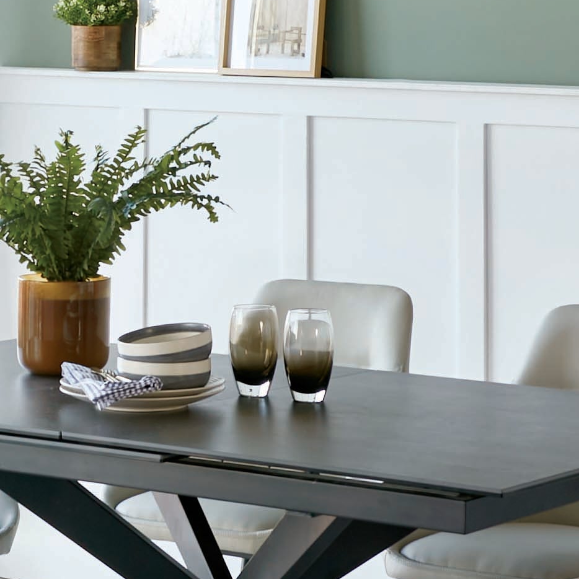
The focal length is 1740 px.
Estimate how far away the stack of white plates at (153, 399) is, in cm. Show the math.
Opposite edges: (60, 393), (224, 390)
Real size: about 27.7 cm
Size in the image = sqrt((224 - 60)^2 + (393 - 390)^2) = 164 px
Distance from the camera = focal length * real size / size in the image = 1740 * 27.7 / 164 = 293.9 cm
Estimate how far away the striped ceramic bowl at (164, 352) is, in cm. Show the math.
Opposite edges: (117, 356), (210, 356)
Real size: about 16.3 cm
Size in the image = 210 - 117 = 93 px
Distance from the camera = focal length * real size / size in the image = 1740 * 16.3 / 93 = 305.0 cm
